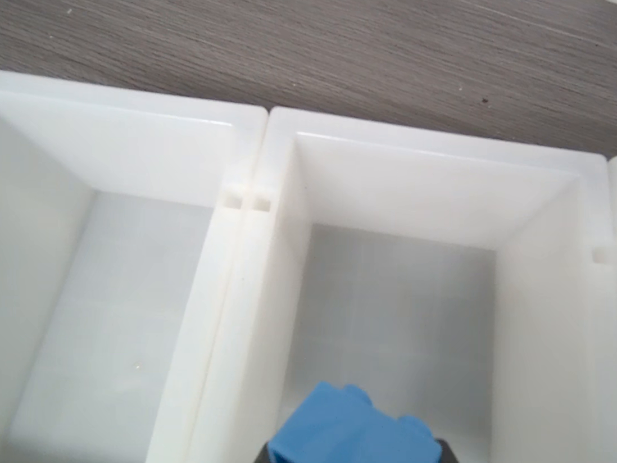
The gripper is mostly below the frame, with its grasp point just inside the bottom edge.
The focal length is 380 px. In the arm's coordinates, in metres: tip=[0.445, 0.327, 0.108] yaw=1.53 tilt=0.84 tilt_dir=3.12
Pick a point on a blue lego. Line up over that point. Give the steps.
Blue lego: pixel (354, 461)
Where the gripper would land: (352, 458)
Gap right in the picture ≈ 0.001 m
Gap up in the picture ≈ 0.002 m
Picture right, in the arm's axes = (cos(yaw), sin(yaw)) = (cos(1.53), sin(1.53)) = (0.041, 0.999)
Picture up, in the arm's axes = (-sin(yaw), cos(yaw)) = (-0.999, 0.041)
Move = gap right * picture right + gap up * picture up = 0.001 * (0.041, 0.999) + 0.002 * (-0.999, 0.041) = (-0.002, 0.001) m
Goal = tip + move = (0.445, 0.327) + (-0.002, 0.001) = (0.443, 0.328) m
Length of the move = sqrt((-0.002)^2 + 0.001^2) = 0.002 m
Lined up to begin with (within 0.02 m)? 0.002 < 0.02, so yes
